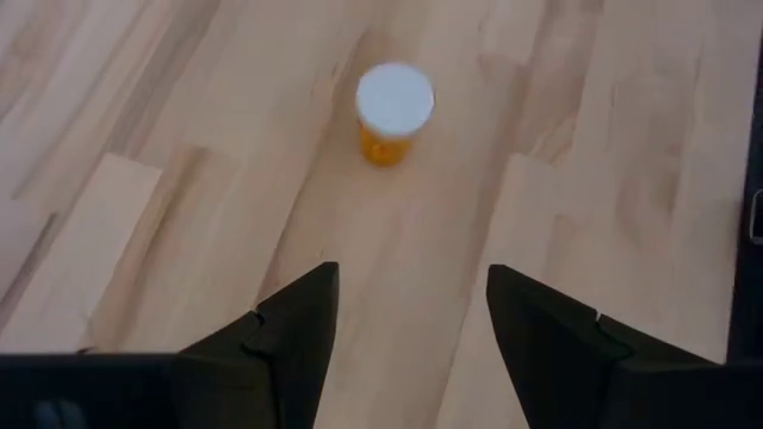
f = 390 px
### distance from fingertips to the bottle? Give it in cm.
13.8

